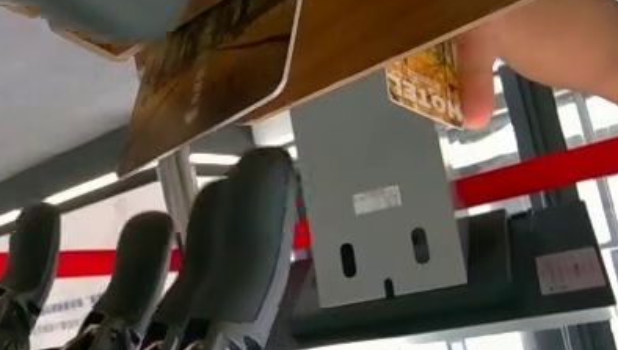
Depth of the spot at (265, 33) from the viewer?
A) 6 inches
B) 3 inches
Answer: A
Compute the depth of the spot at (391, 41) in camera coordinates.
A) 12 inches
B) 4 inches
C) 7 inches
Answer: C
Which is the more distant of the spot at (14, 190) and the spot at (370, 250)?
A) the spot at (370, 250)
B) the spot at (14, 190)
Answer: B
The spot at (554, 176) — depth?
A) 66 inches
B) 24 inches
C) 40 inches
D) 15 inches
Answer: C
